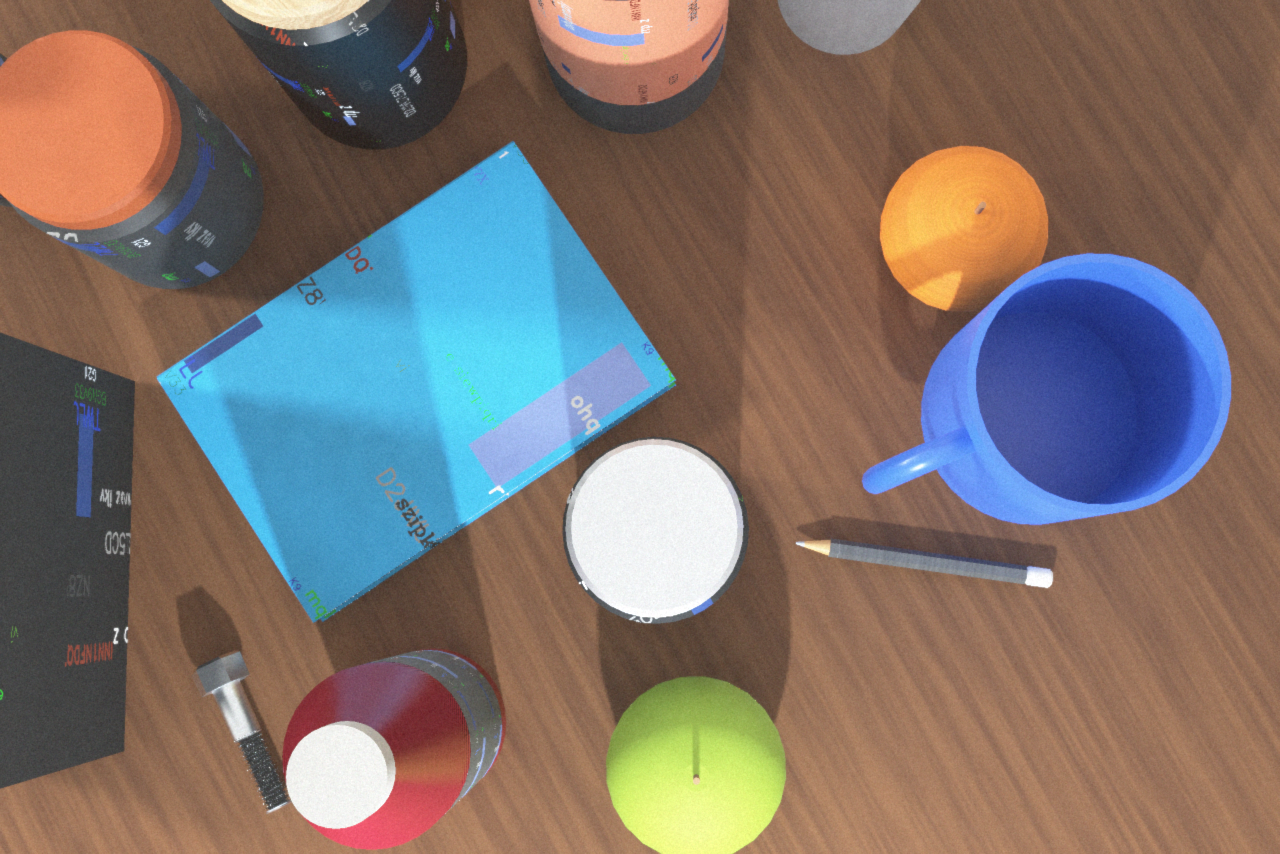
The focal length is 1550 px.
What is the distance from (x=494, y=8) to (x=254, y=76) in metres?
0.106

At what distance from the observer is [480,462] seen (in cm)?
62.1

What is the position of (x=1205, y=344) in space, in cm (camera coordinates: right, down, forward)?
(19.6, -2.9, 53.7)

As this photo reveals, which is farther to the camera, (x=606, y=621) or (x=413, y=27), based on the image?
(x=606, y=621)

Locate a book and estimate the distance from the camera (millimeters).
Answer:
[415, 382], 625 millimeters

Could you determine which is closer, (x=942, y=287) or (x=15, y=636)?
(x=15, y=636)

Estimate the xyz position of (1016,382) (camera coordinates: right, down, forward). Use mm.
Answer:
(154, -18, 630)

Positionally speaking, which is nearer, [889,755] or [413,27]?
[413,27]

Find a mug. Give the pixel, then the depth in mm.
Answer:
(1072, 395), 629 mm

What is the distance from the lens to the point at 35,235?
0.653 meters

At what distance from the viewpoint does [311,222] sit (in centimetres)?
65.0

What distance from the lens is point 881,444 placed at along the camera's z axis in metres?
0.634

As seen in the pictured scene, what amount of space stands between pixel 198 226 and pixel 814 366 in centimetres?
25.0

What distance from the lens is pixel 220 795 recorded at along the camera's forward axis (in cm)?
62.8

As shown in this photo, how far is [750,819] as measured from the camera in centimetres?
56.8

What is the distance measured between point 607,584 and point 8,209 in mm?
332

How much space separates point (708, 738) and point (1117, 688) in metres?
0.177

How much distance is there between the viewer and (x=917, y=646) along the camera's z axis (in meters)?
0.625

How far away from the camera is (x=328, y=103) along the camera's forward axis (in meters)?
0.585
